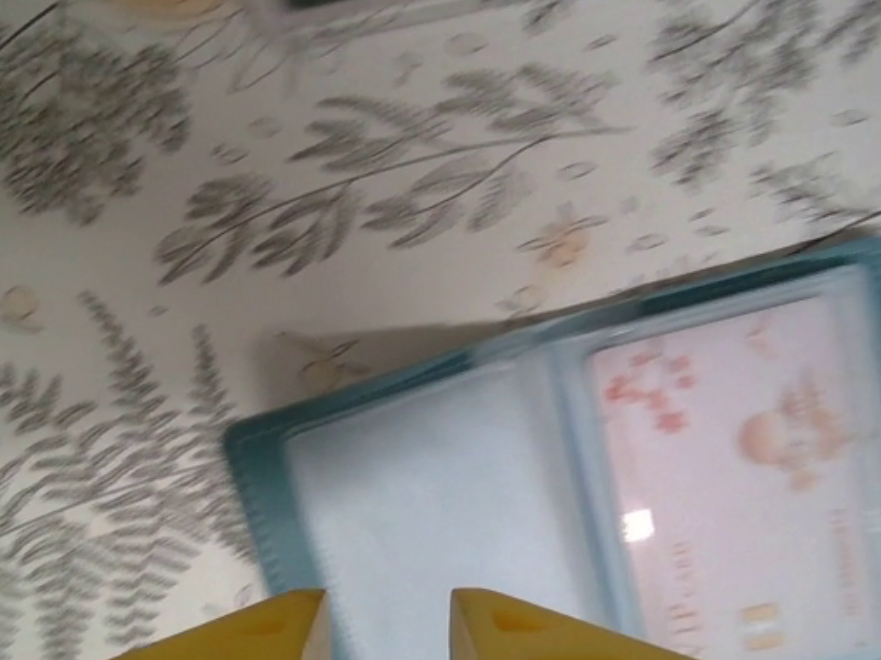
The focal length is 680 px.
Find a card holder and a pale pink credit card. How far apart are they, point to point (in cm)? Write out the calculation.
Card holder: at (473, 466), depth ~ 16.5 cm
Pale pink credit card: at (732, 435), depth ~ 15.1 cm
Gap across the image ~ 5.7 cm
Depth gap = 16.5 - 15.1 = 1.4 cm
Total distance = sqrt(gap across the image**2 + depth gap**2) = sqrt(5.7**2 + 1.4**2) = 5.9 cm
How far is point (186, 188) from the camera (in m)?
0.155
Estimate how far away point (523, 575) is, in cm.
17.0
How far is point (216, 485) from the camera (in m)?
0.168
